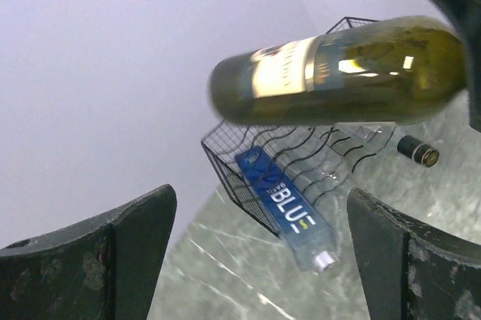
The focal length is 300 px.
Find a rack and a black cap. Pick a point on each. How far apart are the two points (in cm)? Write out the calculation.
Rack: pixel (284, 145), depth: about 65.9 cm
Black cap: pixel (416, 150), depth: about 39.7 cm
Gap across the image: about 16.8 cm
Depth gap = 65.9 - 39.7 = 26.2 cm
Distance = sqrt(gap across the image^2 + depth gap^2) = sqrt(16.8^2 + 26.2^2) = 31.1 cm
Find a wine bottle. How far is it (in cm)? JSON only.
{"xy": [339, 73], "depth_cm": 20.3}
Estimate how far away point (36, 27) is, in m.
0.453
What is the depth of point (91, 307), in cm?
8.0
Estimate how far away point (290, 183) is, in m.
0.482
